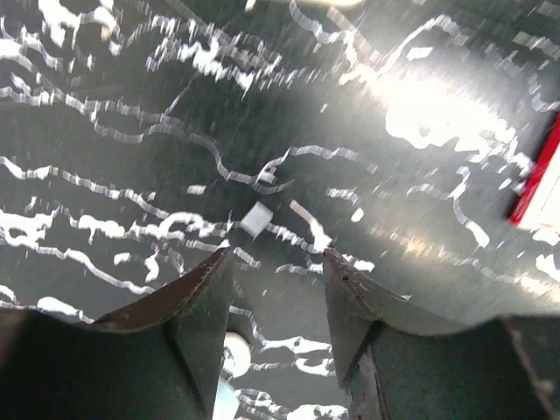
Compared with the spot at pixel column 288, row 276, is the spot at pixel column 303, row 35 farther from the camera? Format: JSON
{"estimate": false}
Report the depth value at the spot at pixel column 480, row 178. [millimetres] Format: JSON
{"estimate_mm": 189}
Need depth of the spot at pixel column 361, row 30 from the camera. [millimetres] Format: JSON
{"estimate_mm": 171}
Work out how far the spot at pixel column 303, row 35 is from the spot at pixel column 288, row 276. [millimetres] Format: JSON
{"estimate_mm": 136}
So how far away from us is the spot at pixel column 531, row 230 in this picture in millimetres? Format: JSON
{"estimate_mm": 197}
Q: distance between the spot at pixel column 77, row 73 and the spot at pixel column 480, row 178 in millimetres? Format: JSON
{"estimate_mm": 230}
distance from camera to the spot at pixel column 77, row 73 in millimetres? Format: JSON
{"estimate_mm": 184}
What distance is the spot at pixel column 436, row 165 from the camera at in millimetres? Format: JSON
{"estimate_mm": 189}
